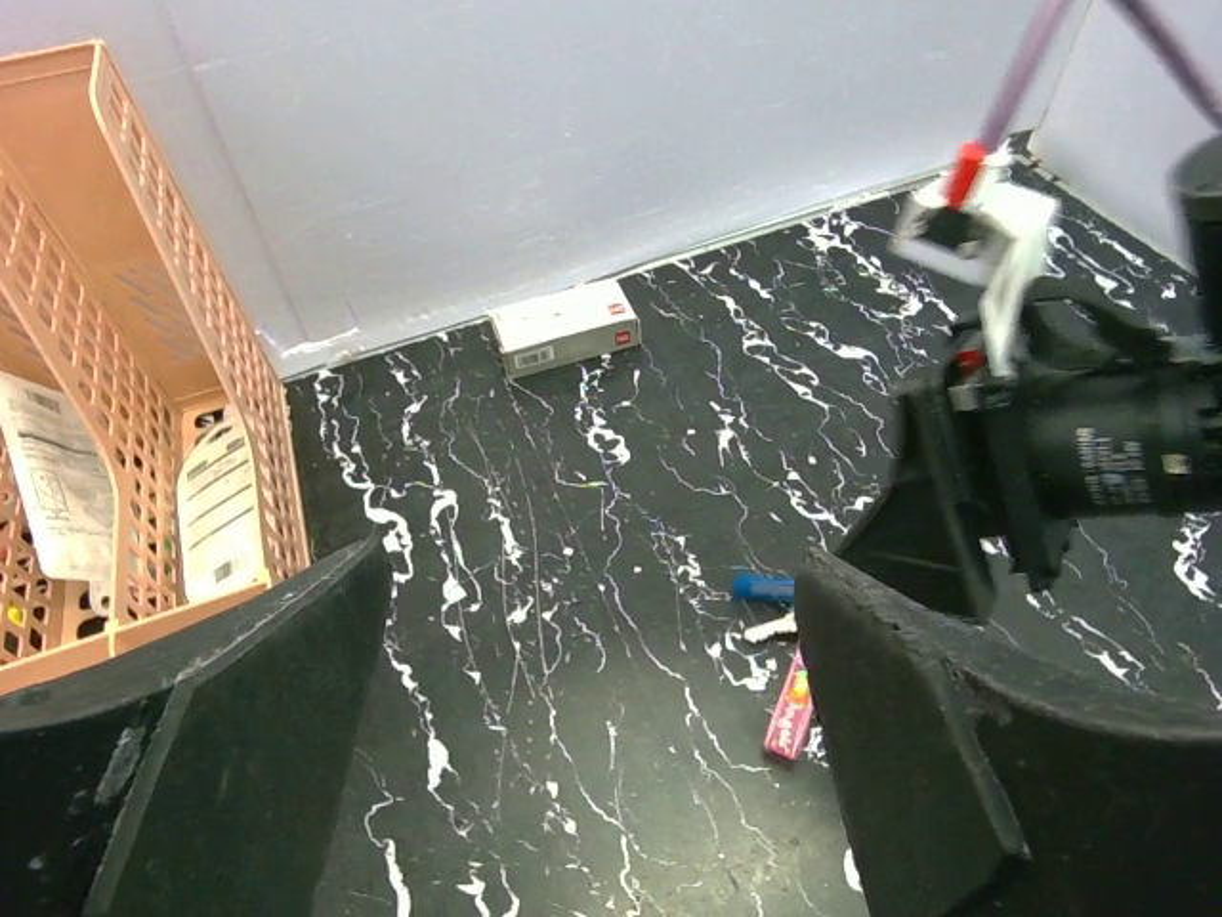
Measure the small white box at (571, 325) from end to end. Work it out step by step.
Physical size ≈ 11.1 cm
Opposite edges: (499, 345), (632, 309)
Size in the image = √((632 - 499)² + (345 - 309)²) = 138 px
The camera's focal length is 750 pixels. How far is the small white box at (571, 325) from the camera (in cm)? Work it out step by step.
Distance = focal length · physical size / size in the image = 750 · 11.1 / 138 = 60.3 cm
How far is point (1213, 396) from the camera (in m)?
0.23
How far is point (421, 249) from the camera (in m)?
0.63
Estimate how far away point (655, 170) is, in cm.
66.5
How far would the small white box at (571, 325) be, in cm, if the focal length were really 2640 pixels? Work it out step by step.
Distance = focal length · physical size / size in the image = 2640 · 11.1 / 138 = 212.3 cm
